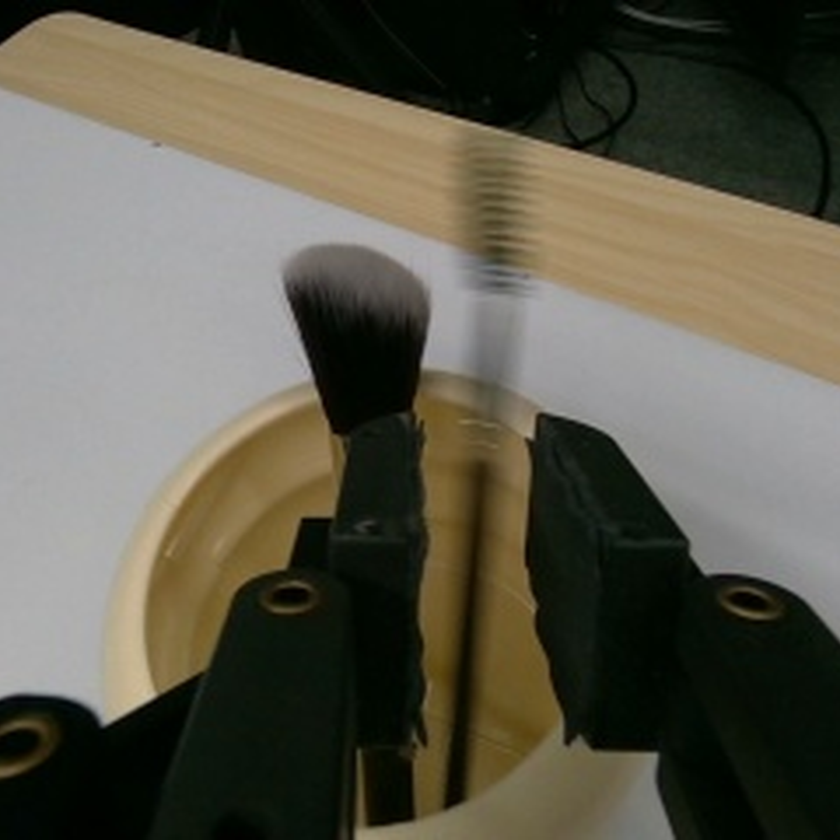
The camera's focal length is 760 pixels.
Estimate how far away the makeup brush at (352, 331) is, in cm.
13.4
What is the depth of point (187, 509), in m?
0.144
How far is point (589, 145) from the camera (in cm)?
137.5
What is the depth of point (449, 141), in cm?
37.6
